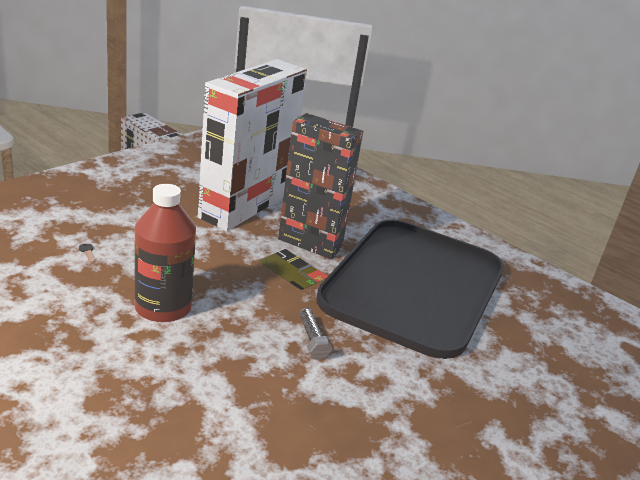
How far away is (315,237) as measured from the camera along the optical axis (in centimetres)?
102.4

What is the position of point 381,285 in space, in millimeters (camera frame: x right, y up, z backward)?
(84, -62, -985)

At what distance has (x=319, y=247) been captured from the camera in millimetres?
1028

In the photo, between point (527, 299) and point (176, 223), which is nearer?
point (176, 223)

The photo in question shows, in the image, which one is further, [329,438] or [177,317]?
[177,317]

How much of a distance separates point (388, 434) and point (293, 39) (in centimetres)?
175.5

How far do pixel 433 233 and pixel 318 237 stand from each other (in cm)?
19.9

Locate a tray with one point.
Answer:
(413, 288)

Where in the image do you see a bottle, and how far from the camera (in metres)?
(164,258), 0.812 metres

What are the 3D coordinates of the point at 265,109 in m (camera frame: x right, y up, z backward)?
(-0.077, 0.184, -1.017)

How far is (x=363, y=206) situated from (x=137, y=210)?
0.360m

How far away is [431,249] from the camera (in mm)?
1086

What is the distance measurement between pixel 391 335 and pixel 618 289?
4.809 ft

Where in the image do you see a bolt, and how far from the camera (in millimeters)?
[314,335], 848 millimeters

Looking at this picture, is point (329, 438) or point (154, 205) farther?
point (154, 205)

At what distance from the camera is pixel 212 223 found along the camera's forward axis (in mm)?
1064

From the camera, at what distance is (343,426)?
2.478ft

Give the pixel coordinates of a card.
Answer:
(293, 269)

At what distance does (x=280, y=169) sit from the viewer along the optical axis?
1122mm

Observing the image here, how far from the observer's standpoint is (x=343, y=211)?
1003 mm

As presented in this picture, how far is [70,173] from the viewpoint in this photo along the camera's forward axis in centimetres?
113.9
